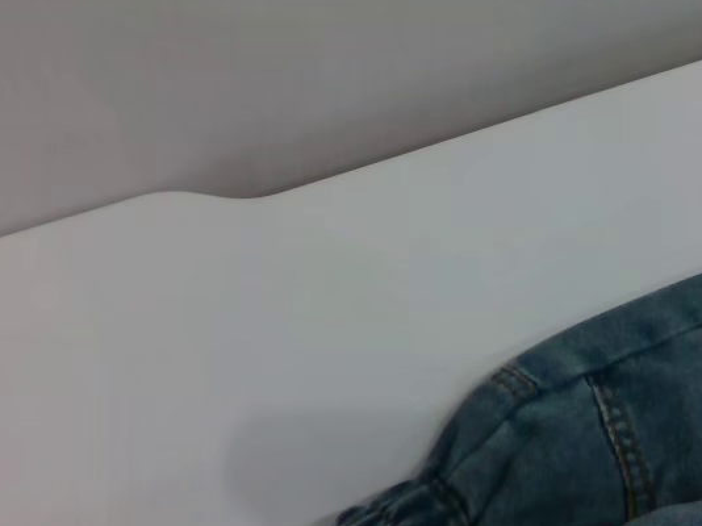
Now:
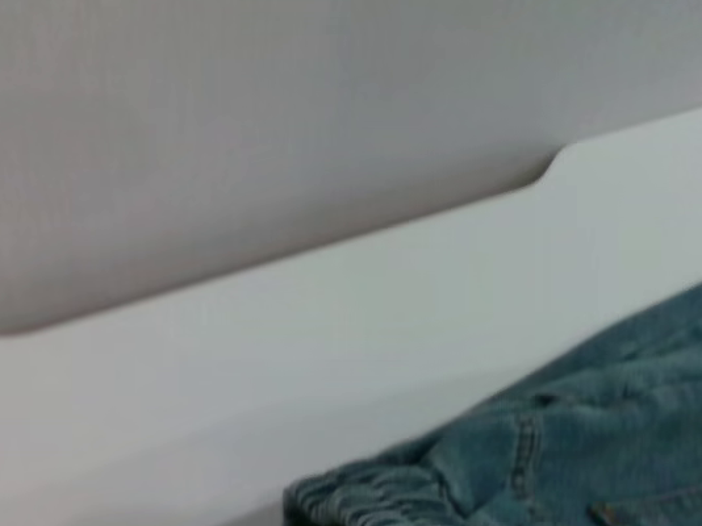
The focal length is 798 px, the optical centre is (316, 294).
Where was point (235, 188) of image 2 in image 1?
[463, 52]
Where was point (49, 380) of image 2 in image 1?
[291, 244]
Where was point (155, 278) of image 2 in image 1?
[379, 151]
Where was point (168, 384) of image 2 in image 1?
[403, 248]
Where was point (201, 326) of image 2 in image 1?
[431, 193]
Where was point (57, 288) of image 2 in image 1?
[289, 162]
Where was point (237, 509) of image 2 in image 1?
[477, 364]
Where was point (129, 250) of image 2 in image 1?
[356, 122]
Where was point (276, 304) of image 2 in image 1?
[506, 170]
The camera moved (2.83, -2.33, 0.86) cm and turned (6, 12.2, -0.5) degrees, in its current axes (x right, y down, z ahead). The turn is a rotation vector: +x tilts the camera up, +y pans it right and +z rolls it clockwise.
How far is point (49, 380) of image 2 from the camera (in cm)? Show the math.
In image 1: (291, 244)
Lens distortion: small
Without the rotation = (291, 244) rotated by (-6, -12.2, 0.5) degrees = (117, 327)
Parallax in x = 117 - 49 = 68 px
Pixels from centre = 117 - 316 = -199 px
Depth = (focal length × move right - pixels from centre × move ahead) / parallax = (798 × 2.83 - (-199) × 0.86) / 68 = (2258.34 - (-171.14)) / 68 = 2429.48 / 68 = 35.7 cm
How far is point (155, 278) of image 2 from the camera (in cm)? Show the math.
In image 1: (379, 151)
Lens distortion: small
Without the rotation = (379, 151) rotated by (-6, -12.2, 0.5) degrees = (209, 236)
Parallax in x = 209 - 155 = 54 px
Pixels from centre = 209 - 316 = -107 px
Depth = (focal length × move right - pixels from centre × move ahead) / parallax = (798 × 2.83 - (-107) × 0.86) / 54 = (2258.34 - (-92.02)) / 54 = 2350.36 / 54 = 43.5 cm
